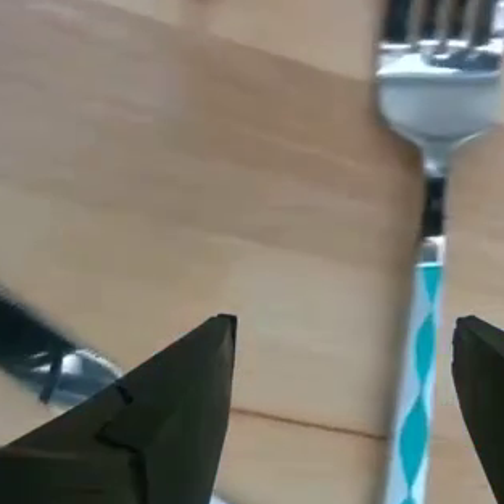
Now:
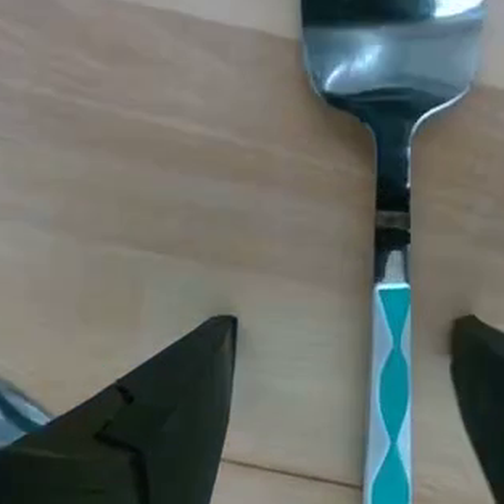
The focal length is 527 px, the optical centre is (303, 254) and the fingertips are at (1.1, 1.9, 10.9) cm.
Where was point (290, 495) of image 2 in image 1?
[319, 446]
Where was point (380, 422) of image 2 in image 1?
[412, 375]
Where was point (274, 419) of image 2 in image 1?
[313, 378]
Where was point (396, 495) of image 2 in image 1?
[419, 436]
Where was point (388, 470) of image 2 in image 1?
[414, 418]
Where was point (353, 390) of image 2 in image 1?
[386, 352]
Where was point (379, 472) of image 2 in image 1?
[406, 420]
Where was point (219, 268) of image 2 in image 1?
[290, 253]
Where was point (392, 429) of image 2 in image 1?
[420, 379]
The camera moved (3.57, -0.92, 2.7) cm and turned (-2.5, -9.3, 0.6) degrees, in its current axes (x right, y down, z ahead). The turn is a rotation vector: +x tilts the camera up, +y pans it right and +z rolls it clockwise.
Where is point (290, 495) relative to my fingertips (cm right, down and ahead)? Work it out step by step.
Same point in image 1: (319, 446)
Lens distortion: small
With the camera's turn undone = (319, 446) rotated by (2.5, 9.3, -0.6) degrees = (407, 423)
Shift in x = 407 - 290 = 117 px
Pixels from centre = 407 - 303 = 104 px
Depth = (focal length * move right - pixels from centre * move ahead) / shift = (527 * 3.57 - 104 * 2.7) / 117 = (1881.39 - 280.8) / 117 = 1600.59 / 117 = 13.7 cm
Right of the camera = (x - centre x) * depth / focal length = (290 - 303) * 13.7 / 527 = -0.3 cm
Down from the camera = (y - centre y) * depth / focal length = (495 - 254) * 13.7 / 527 = 6.3 cm
Offset = (right, down, depth) - fingertips = (-0.3, 6.3, 13.7) - (1.1, 1.9, 10.9) = (-1.4, 4.4, 2.8) cm
Between the fingers? no
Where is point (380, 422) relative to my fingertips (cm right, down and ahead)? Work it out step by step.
Same point in image 1: (412, 375)
Lens distortion: small
With the camera's turn undone = (412, 375) rotated by (2.5, 9.3, -0.6) degrees = (505, 355)
Shift in x = 505 - 380 = 125 px
Pixels from centre = 505 - 303 = 202 px
Depth = (focal length * move right - pixels from centre * move ahead) / shift = (527 * 3.57 - 202 * 2.7) / 125 = (1881.39 - 545.4) / 125 = 1335.99 / 125 = 10.7 cm
Right of the camera = (x - centre x) * depth / focal length = (380 - 303) * 10.7 / 527 = 1.6 cm
Down from the camera = (y - centre y) * depth / focal length = (422 - 254) * 10.7 / 527 = 3.4 cm
Offset = (right, down, depth) - fingertips = (1.6, 3.4, 10.7) - (1.1, 1.9, 10.9) = (0.5, 1.5, -0.2) cm
Between the fingers? maybe
